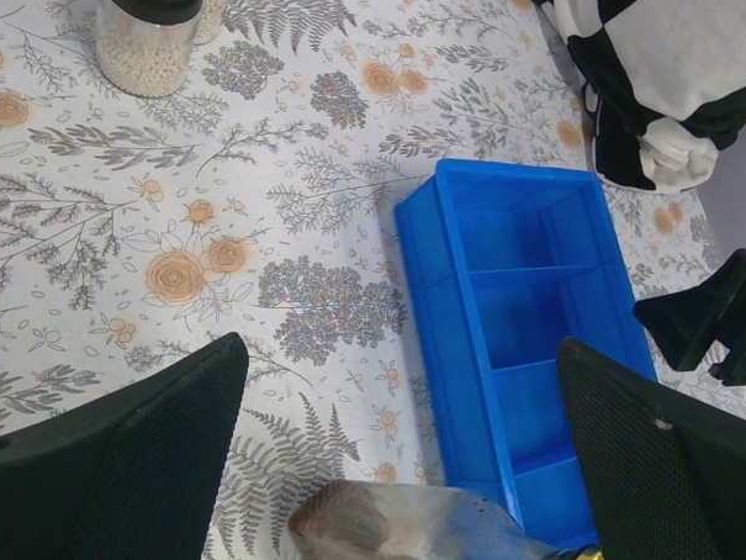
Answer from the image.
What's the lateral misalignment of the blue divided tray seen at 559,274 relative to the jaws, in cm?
14.6 centimeters right

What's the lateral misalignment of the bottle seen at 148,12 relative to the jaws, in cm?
16.6 centimeters left

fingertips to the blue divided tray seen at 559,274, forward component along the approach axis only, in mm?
about 252 millimeters

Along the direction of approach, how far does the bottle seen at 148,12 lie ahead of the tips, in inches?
about 10.3 inches

